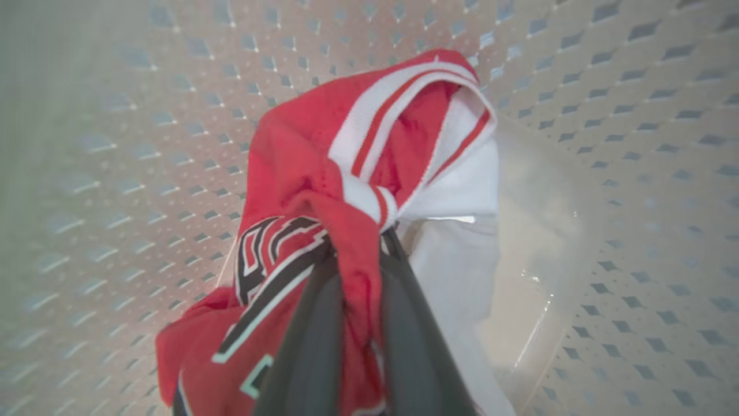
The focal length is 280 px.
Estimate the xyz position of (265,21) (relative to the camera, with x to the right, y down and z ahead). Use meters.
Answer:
(-0.043, -0.073, 0.112)

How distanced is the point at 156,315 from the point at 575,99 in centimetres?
22.6

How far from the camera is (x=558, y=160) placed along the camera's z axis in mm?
147

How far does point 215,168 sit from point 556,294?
196mm

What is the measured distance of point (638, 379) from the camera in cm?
10.4

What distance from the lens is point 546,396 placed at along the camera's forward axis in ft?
0.458

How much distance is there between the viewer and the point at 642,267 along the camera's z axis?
0.116m

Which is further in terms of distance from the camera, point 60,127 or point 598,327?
point 598,327

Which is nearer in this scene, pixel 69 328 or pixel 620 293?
pixel 69 328

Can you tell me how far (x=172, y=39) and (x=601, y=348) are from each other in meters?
0.213

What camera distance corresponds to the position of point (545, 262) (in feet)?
0.518

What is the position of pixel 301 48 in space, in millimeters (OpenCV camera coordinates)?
(-33, -74, 135)

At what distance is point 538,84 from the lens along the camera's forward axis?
4.62 inches

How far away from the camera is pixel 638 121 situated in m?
0.103

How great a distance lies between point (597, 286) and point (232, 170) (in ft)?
0.648

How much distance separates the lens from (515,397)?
15.3 cm

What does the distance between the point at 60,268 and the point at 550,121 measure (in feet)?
0.683

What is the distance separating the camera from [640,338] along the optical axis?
10.9 centimetres

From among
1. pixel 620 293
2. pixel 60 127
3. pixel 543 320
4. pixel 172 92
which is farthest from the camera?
pixel 543 320

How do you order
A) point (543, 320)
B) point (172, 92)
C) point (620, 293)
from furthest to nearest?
point (543, 320) → point (620, 293) → point (172, 92)

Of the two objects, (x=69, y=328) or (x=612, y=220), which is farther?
(x=612, y=220)

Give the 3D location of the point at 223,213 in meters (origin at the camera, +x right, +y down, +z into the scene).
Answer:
(-0.085, 0.008, 0.162)

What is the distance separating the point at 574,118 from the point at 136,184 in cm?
18.5
